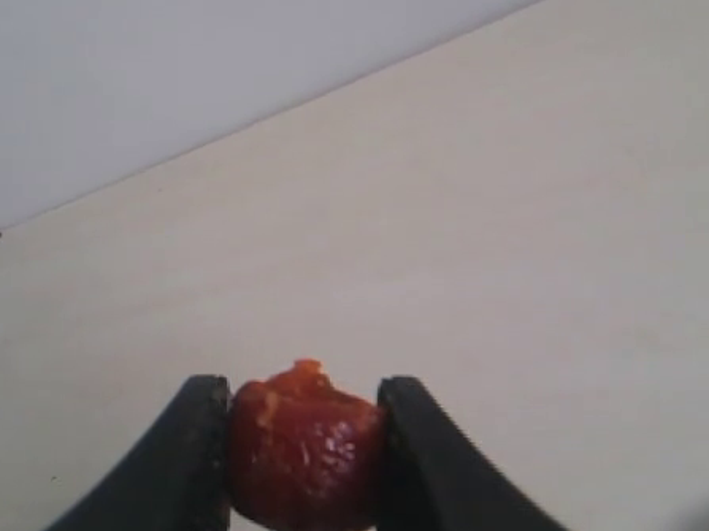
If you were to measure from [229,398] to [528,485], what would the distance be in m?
0.20

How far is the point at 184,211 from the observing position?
47.2 cm

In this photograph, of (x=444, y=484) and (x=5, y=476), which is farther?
(x=5, y=476)

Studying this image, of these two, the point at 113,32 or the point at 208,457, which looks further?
the point at 113,32

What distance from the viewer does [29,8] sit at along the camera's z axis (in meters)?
0.36

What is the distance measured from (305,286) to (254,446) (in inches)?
11.25

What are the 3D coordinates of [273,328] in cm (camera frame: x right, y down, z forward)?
(-4.1, 3.2, 39.3)

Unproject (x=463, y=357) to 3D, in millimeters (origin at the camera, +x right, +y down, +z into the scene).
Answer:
(44, 37, 321)

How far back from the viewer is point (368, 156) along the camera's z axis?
38.7cm

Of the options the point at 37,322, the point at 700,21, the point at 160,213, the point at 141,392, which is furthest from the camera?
the point at 37,322

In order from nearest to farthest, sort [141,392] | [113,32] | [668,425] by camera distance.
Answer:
[668,425] < [113,32] < [141,392]

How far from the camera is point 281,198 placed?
1.374ft

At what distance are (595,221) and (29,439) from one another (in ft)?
1.25

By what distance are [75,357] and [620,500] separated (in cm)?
35.2

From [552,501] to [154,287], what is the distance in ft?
0.90

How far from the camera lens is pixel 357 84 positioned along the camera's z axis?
0.41 m

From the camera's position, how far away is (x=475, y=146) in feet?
1.15

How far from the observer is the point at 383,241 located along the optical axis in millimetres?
365

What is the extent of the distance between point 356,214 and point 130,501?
0.30m

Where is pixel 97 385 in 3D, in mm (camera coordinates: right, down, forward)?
(-157, 73, 475)

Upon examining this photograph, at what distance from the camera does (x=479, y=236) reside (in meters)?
0.33

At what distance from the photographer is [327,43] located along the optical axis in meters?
0.38

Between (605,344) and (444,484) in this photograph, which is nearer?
(444,484)
